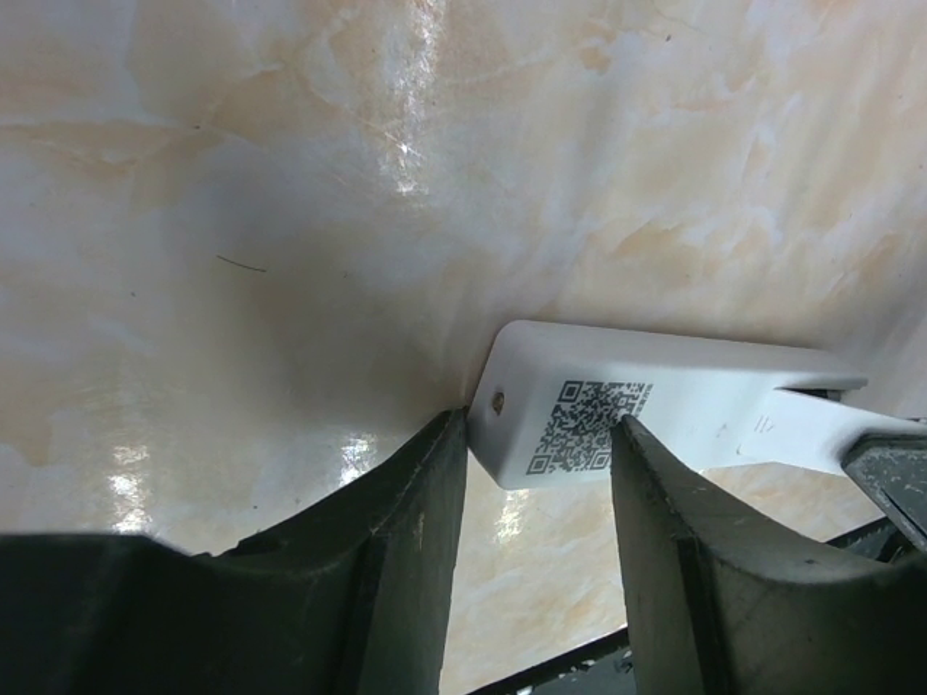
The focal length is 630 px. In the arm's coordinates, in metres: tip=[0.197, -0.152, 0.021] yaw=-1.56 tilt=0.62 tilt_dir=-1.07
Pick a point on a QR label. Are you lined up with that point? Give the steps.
QR label: at (593, 403)
Going straight down, the gripper lands at: (533, 430)
Error right in the image ≈ 0.010 m
Error up in the image ≈ 0.010 m
Image right, in the arm's axes = (cos(yaw), sin(yaw)) = (cos(-1.56), sin(-1.56)) = (0.011, -1.000)
Image up, in the arm's axes = (-sin(yaw), cos(yaw)) = (1.000, 0.011)
Move = error right × image right + error up × image up = 0.010 × (0.011, -1.000) + 0.010 × (1.000, 0.011) = (0.010, -0.010) m
Target = tip + move = (0.197, -0.152) + (0.010, -0.010) = (0.207, -0.162) m
Distance to move = √(0.010² + (-0.010)²) = 0.014 m
Lined up (within 0.02 m)? 0.014 < 0.02, so yes
